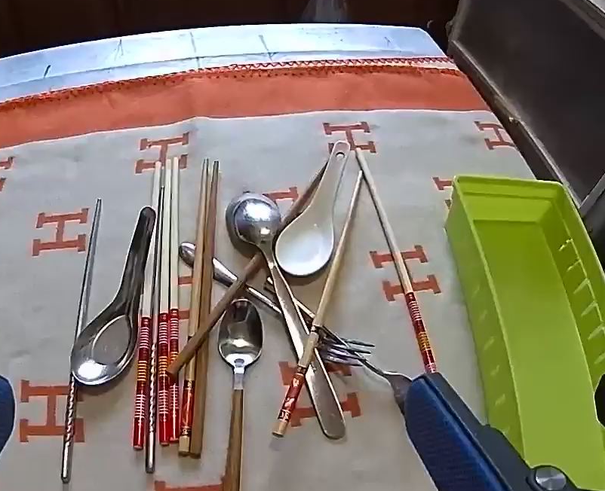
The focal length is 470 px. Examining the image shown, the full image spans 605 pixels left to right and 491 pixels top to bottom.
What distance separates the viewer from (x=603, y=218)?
2.291 ft

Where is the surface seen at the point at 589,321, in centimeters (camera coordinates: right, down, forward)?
(23.4, 5.8, 31.7)

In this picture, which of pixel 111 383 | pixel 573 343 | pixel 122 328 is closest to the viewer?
pixel 111 383

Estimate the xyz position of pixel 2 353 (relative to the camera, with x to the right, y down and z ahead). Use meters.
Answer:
(-0.205, 0.077, 0.267)

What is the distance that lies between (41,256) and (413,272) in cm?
28.7

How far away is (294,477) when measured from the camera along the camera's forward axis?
0.823 ft

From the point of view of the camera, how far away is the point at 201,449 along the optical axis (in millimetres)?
254

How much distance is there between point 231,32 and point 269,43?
0.055 metres

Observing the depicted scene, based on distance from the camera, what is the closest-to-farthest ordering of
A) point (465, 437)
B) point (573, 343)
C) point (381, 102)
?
1. point (465, 437)
2. point (573, 343)
3. point (381, 102)

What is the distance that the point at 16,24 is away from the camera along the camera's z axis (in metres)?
0.757

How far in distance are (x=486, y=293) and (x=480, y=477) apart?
237mm

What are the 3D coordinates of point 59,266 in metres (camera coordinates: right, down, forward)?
(-0.181, 0.016, 0.314)

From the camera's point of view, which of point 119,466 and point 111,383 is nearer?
point 119,466

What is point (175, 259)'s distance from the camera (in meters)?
0.327

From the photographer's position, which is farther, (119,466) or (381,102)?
(381,102)

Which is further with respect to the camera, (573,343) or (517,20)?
(517,20)

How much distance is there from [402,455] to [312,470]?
2.27 inches

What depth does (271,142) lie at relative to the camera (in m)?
0.416

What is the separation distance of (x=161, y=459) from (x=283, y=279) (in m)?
0.145

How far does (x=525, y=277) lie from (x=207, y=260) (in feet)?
0.845

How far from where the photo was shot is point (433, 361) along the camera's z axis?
30.2 centimetres

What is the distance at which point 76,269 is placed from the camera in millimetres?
316

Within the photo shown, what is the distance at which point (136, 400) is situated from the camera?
0.266m
